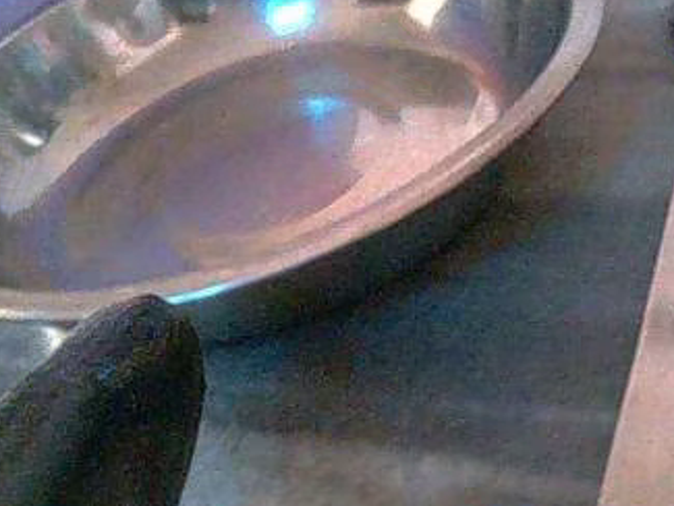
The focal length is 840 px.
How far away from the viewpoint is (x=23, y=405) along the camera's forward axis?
0.073 metres

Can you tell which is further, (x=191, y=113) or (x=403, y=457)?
(x=191, y=113)

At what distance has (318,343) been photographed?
14.7 cm

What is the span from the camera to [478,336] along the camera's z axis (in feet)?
0.449

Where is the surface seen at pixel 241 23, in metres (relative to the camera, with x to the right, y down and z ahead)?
(-0.024, -0.059, 0.223)

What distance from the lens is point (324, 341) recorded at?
14.7 cm

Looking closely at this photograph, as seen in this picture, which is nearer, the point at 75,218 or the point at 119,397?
the point at 119,397

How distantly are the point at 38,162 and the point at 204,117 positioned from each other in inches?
1.60

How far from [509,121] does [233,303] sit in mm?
51

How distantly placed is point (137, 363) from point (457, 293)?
0.075 m

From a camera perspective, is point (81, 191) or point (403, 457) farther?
point (81, 191)

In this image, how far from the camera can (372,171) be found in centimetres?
17.8

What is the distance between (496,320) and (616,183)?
0.037 metres

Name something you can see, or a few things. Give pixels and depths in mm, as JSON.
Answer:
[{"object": "dish", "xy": [256, 119], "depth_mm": 208}]

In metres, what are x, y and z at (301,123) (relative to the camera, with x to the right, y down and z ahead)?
(-0.008, -0.030, 0.201)

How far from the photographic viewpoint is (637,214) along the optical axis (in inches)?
5.68

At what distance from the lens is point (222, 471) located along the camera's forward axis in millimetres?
134

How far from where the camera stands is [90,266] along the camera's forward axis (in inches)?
7.14
